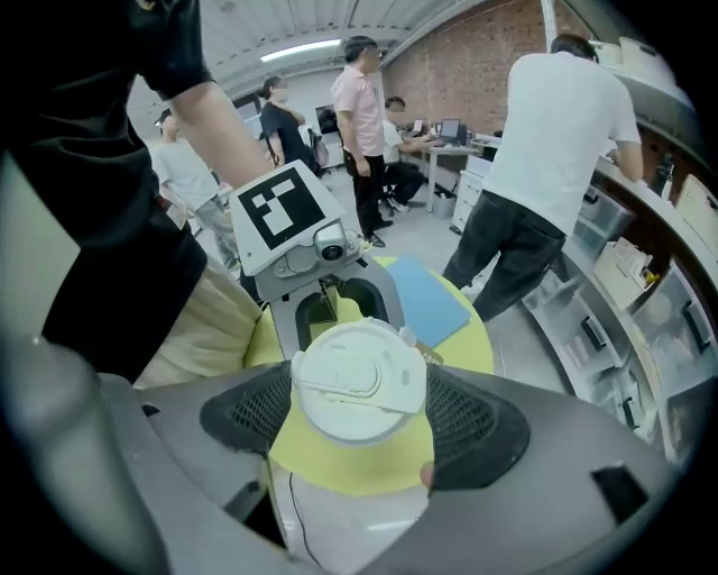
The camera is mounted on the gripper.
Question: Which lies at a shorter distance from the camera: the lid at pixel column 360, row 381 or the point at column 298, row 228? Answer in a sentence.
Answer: The nearer one is the lid at pixel column 360, row 381.

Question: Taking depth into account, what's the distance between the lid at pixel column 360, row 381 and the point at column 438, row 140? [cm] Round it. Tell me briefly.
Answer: About 221 centimeters.

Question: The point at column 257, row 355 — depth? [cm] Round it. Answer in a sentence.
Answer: The point at column 257, row 355 sits about 33 centimeters away.

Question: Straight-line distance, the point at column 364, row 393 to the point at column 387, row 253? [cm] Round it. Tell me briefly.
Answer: 150 centimeters or so.

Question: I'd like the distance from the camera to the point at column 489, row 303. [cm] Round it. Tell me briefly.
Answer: Roughly 61 centimeters from the viewpoint.

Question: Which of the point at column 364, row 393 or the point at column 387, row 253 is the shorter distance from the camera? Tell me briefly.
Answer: The point at column 364, row 393.

